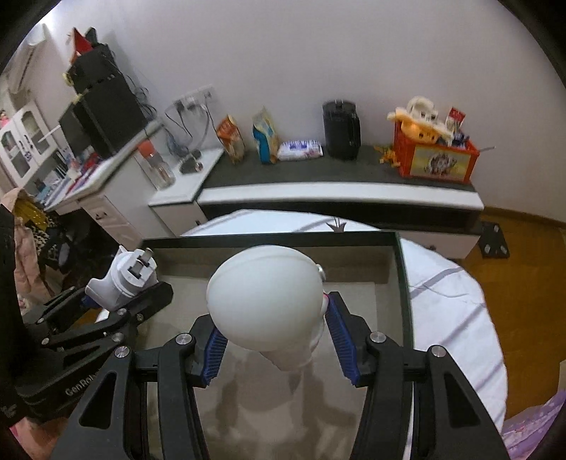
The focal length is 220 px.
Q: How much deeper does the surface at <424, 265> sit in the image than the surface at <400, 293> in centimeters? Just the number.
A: 4.5
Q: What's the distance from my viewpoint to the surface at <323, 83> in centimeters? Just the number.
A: 68.8
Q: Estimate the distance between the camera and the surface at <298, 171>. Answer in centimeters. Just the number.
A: 82.9
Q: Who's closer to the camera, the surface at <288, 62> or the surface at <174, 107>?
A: surface at <288, 62>
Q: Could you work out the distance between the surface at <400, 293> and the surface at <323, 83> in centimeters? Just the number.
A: 86.9
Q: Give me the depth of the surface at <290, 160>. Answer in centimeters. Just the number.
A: 88.9
